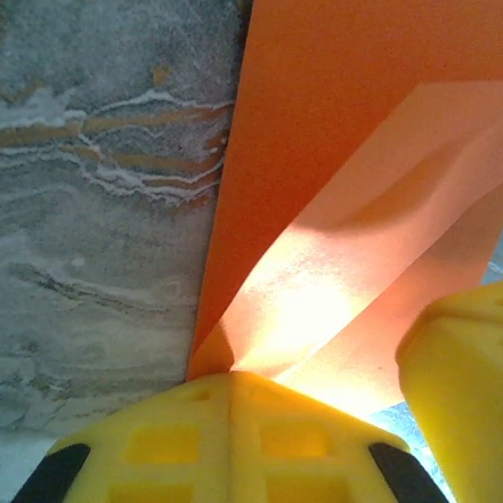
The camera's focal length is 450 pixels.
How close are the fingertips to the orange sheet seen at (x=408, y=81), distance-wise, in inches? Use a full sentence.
The straight-line distance between the gripper tips and the orange sheet seen at (x=408, y=81) is 2.8 inches.
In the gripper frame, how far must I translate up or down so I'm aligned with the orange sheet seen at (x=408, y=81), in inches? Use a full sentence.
For the arm to point straight at the orange sheet seen at (x=408, y=81), its up/down shift in the tool frame is 2.4 inches up.
